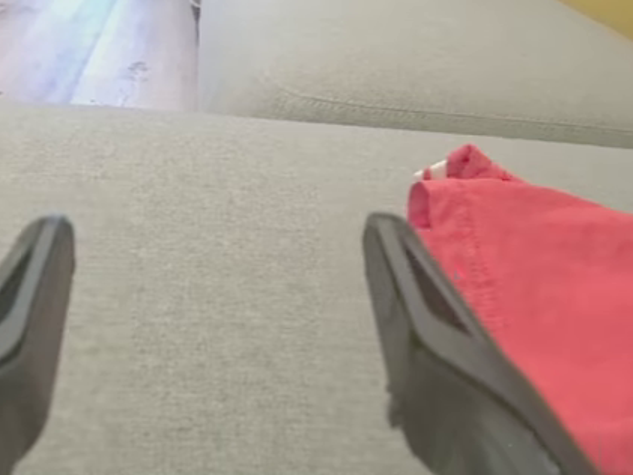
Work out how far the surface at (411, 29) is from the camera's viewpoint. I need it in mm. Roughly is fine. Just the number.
804
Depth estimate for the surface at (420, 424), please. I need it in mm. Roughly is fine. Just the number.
88
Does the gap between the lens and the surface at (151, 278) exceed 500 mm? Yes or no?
no
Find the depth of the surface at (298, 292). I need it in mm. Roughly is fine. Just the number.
300
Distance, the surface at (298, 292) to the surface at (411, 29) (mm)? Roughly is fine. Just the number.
573
